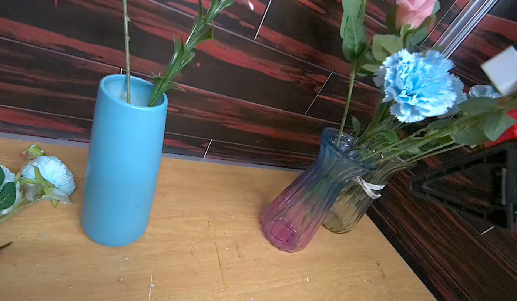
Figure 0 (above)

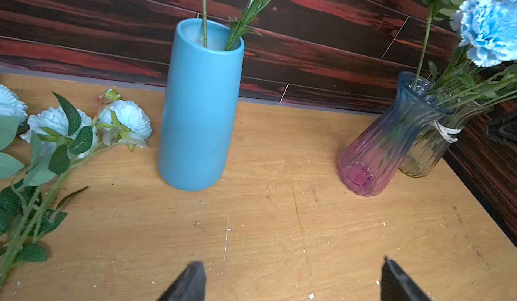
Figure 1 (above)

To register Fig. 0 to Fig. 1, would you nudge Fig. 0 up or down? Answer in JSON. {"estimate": "up"}
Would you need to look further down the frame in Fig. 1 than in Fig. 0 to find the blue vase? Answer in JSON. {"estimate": "no"}
